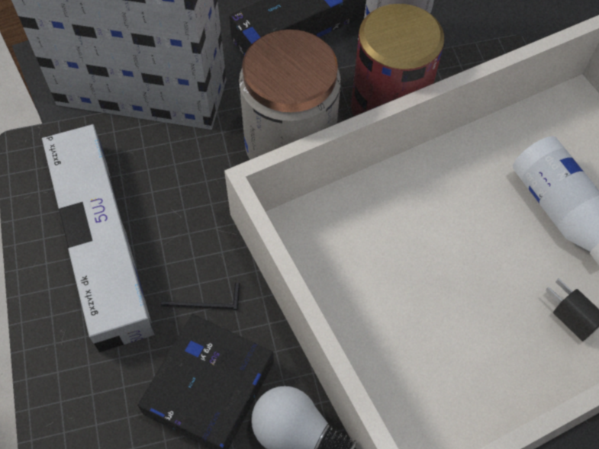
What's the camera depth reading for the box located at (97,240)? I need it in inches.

25.8

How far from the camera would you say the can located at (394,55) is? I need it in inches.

26.1

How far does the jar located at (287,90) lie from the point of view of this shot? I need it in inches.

24.9

